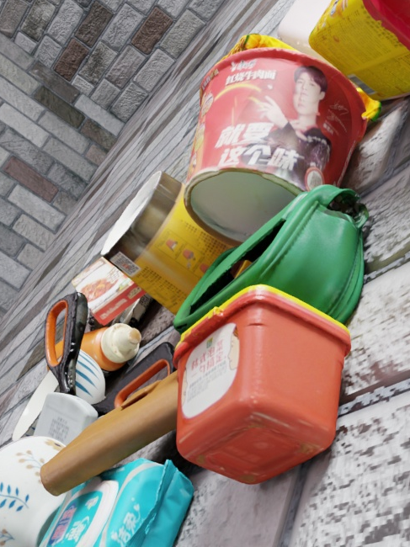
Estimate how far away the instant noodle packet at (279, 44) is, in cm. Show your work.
Edges: (236, 43), (381, 107)
True span ≈ 13.5 cm
Span in pixels = √((381 - 236)² + (107 - 43)²) = 158 px
Focal length ≈ 770 px
Distance from the camera = focal length × true span / span in pixels = 770 × 13.5 / 158 = 65.8 cm
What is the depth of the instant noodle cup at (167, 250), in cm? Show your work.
Edges: (125, 207), (204, 273)
True span ≈ 9.1 cm
Span in pixels = √((204 - 125)² + (273 - 207)²) = 103 px
Distance from the camera = focal length × true span / span in pixels = 770 × 9.1 / 103 = 68.0 cm
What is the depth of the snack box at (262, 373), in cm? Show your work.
Edges: (259, 285), (259, 483)
True span ≈ 10.8 cm
Span in pixels = 483 - 285 = 198 px
Distance from the camera = focal length × true span / span in pixels = 770 × 10.8 / 198 = 42.0 cm
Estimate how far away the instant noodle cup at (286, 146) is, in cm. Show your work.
Edges: (245, 49), (245, 240)
True span ≈ 14.8 cm
Span in pixels = 240 - 49 = 191 px
Distance from the camera = focal length × true span / span in pixels = 770 × 14.8 / 191 = 59.7 cm
